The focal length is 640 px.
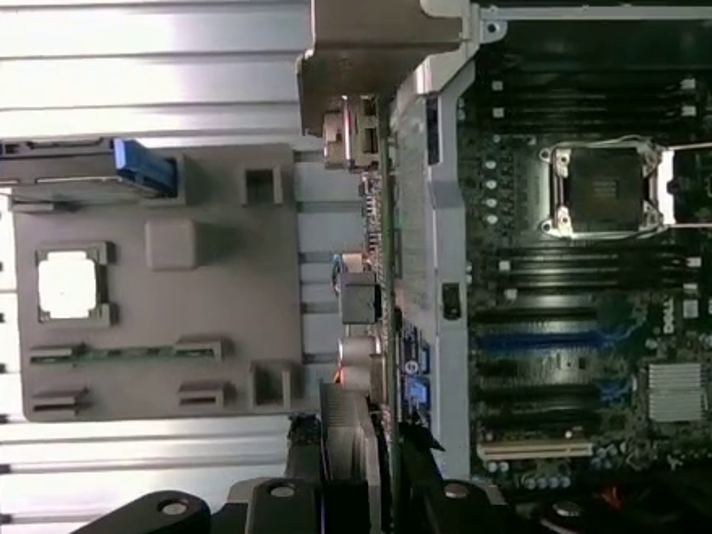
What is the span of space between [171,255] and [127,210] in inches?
6.17

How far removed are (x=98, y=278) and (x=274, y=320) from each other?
0.138m

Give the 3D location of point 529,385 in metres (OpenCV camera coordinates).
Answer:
(0.134, 0.091, 0.504)

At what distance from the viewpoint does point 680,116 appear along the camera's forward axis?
49.7 cm

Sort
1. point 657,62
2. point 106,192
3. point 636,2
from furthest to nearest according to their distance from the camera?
1. point 657,62
2. point 106,192
3. point 636,2

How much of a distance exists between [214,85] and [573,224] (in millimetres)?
300

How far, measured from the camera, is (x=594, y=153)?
49.7 cm

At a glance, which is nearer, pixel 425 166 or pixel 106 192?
pixel 425 166

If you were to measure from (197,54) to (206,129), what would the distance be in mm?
59

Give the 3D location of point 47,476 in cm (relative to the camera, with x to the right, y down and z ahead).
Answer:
(-24.5, 16.6, 49.9)

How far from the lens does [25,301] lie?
47.9 centimetres

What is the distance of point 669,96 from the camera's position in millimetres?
496

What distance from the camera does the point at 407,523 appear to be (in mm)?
121

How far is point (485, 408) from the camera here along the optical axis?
502 millimetres

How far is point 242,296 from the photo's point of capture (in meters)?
0.496

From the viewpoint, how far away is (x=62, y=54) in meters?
0.485

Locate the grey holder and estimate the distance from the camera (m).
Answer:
(231, 291), 0.495 m

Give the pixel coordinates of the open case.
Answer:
[435,176]

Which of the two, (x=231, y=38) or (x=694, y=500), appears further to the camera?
(x=231, y=38)
